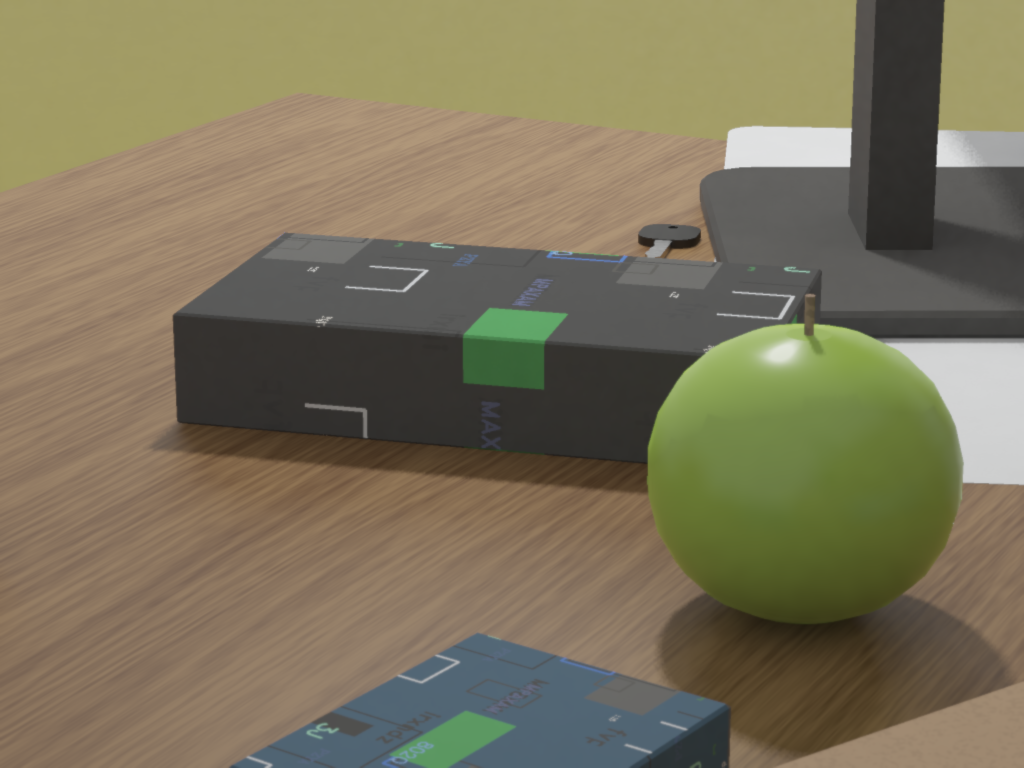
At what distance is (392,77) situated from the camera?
446.8cm

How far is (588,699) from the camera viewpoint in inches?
22.43

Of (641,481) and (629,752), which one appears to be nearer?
(629,752)

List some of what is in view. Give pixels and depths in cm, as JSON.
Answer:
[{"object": "key", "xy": [668, 238], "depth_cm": 103.9}]

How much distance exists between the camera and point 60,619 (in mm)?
689

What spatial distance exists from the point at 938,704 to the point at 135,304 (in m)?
0.42

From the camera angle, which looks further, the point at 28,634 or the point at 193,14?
the point at 193,14

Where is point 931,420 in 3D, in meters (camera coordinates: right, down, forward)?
(0.104, 0.009, 0.661)

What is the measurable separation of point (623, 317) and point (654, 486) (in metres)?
0.15

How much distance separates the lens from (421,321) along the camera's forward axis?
2.681 feet

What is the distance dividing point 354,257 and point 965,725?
18.47 inches

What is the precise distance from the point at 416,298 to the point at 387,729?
0.991 feet

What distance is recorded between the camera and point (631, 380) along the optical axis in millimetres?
794

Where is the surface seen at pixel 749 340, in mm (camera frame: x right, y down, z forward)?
(60, -11, 675)

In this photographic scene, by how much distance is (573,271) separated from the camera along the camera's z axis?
0.87 meters

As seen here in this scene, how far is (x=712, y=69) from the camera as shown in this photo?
4.53 meters

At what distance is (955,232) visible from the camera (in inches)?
40.23
